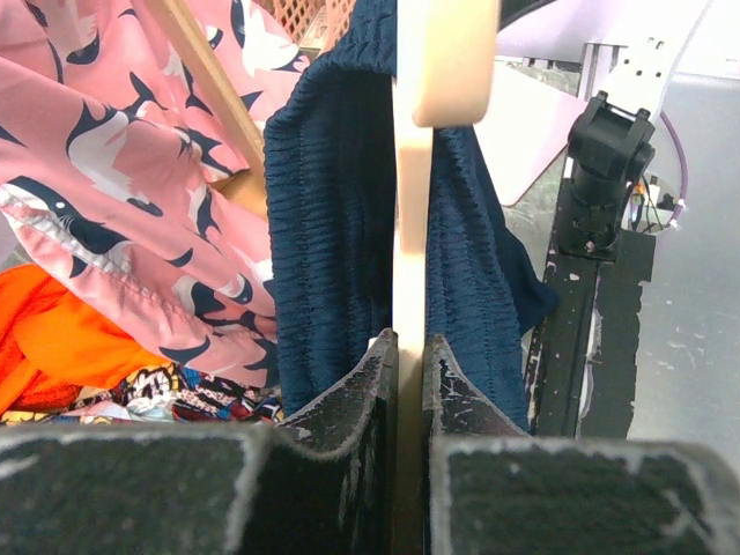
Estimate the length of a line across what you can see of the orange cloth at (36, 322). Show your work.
Real size ≈ 16.1 cm
Edges: (21, 267), (60, 407)
Size in pixels = sqrt((60 - 21)^2 + (407 - 267)^2) = 145 px
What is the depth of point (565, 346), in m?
0.556
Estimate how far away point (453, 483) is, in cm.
3.2
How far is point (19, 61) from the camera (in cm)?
26.1
